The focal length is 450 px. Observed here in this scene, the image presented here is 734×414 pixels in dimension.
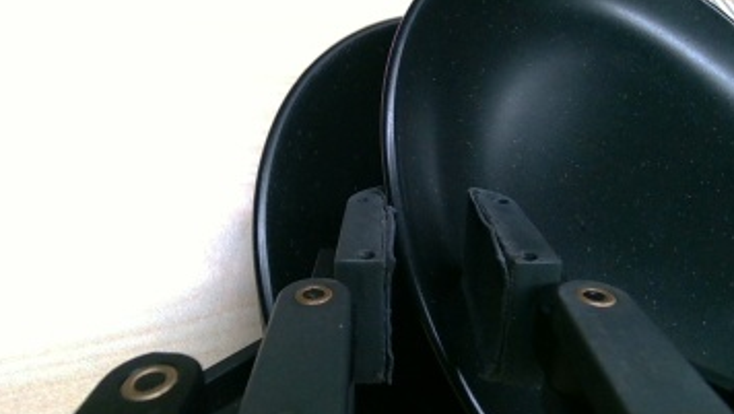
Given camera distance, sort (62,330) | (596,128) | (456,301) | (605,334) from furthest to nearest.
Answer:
(596,128) → (62,330) → (456,301) → (605,334)

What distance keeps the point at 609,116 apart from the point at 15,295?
0.699 ft

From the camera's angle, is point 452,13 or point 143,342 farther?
point 452,13

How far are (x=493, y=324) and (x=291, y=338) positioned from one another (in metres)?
0.038

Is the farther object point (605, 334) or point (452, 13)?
point (452, 13)

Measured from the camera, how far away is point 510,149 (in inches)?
6.47

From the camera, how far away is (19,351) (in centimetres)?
11.5

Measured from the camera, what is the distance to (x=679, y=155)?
183 mm

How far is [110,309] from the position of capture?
12.6 cm

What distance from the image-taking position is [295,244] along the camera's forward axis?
98 mm

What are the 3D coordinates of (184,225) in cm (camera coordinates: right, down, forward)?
(-5.7, 0.6, 14.4)

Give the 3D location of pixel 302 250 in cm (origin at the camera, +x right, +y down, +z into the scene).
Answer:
(-1.4, 0.9, 9.8)

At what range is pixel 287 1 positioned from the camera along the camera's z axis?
0.214 m

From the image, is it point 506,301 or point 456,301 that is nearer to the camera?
point 506,301

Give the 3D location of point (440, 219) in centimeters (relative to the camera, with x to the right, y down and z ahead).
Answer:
(2.0, 0.3, 12.0)

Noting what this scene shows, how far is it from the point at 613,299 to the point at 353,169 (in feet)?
0.241

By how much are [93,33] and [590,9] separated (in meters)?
0.198

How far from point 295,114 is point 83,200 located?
0.075 metres

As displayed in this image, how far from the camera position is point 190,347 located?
12.8 centimetres

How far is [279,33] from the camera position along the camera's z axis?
0.201 m

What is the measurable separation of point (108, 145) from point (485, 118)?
129mm

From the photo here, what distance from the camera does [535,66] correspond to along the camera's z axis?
0.177 metres

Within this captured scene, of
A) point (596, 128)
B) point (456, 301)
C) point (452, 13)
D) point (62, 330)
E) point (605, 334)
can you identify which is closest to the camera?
point (605, 334)
